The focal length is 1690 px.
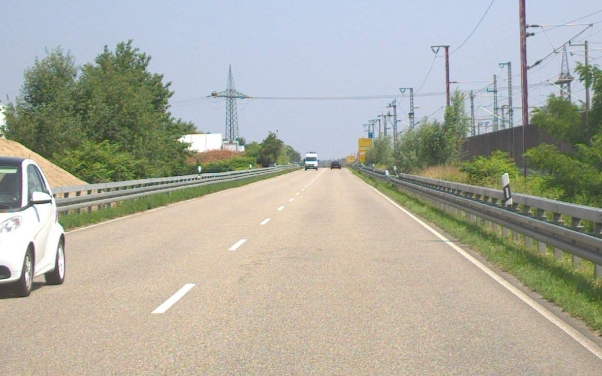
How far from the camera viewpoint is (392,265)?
948 inches

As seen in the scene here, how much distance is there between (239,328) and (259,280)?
19.6 feet

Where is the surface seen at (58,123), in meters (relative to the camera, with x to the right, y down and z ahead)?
(-11.15, -2.97, 78.09)

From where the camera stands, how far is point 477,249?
27.7 metres

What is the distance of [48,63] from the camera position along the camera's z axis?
7584 centimetres

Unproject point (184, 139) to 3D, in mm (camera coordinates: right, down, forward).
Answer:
(-5350, -2207, 77486)

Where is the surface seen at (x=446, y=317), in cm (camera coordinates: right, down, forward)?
(139, 124, 1617)

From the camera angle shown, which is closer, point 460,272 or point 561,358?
point 561,358

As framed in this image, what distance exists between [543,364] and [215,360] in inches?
96.5

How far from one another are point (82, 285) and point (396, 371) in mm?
8650

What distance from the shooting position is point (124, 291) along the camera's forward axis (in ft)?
62.9

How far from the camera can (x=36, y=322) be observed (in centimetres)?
1569

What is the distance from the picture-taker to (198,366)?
40.5 ft

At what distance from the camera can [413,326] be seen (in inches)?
603

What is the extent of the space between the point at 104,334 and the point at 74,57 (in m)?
63.0

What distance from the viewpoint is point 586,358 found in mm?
13032

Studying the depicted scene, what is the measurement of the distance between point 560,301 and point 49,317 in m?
5.48

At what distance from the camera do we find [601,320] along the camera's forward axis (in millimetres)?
15542

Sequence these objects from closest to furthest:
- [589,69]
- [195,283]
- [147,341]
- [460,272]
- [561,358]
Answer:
[561,358], [147,341], [195,283], [460,272], [589,69]

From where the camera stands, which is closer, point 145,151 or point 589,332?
point 589,332

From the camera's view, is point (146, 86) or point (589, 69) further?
point (146, 86)

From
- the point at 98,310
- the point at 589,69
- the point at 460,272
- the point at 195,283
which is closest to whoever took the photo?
the point at 98,310

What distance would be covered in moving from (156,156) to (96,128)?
9.56ft
